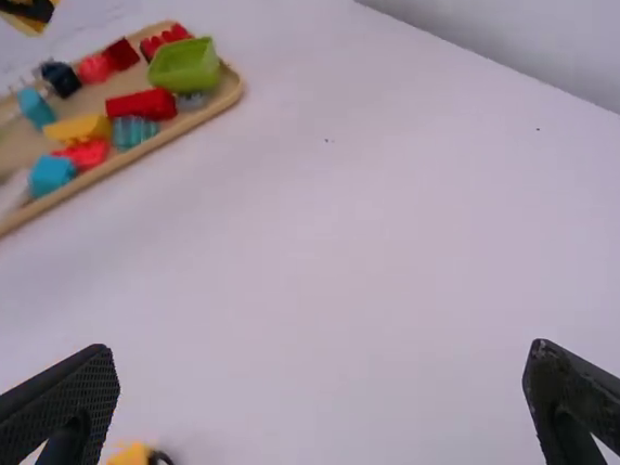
What lateral offset do the fingertips have to make up to be aligned with the yellow block at (84,128)? -> Left: 23.9 centimetres.
Let me know the depth of the yellow block at (84,128). -> Around 43.1 centimetres.
